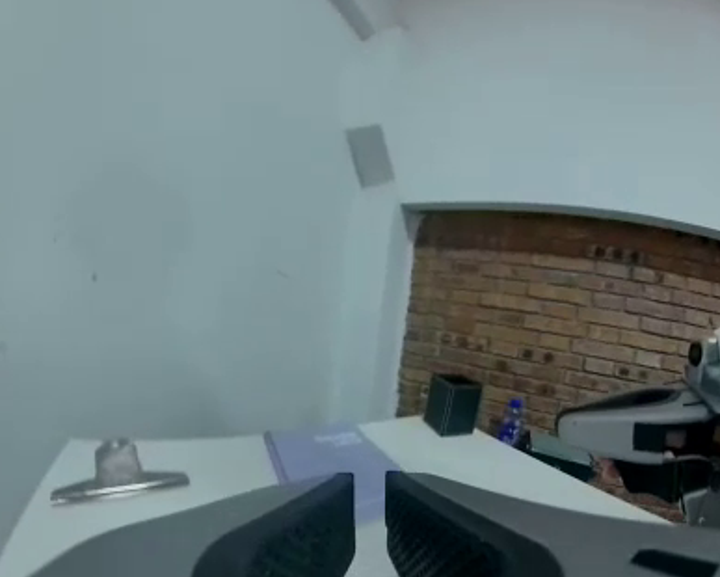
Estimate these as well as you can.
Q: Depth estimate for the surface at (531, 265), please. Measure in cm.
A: Estimated at 111.9 centimeters.
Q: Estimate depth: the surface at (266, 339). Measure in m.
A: Looks like 0.859 meters.
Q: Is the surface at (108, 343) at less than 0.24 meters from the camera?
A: no
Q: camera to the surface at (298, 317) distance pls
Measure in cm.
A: Estimated at 98.4 centimeters.
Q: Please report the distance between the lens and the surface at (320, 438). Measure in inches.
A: I'd say 19.3 inches.
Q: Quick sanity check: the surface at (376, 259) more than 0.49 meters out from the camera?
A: yes
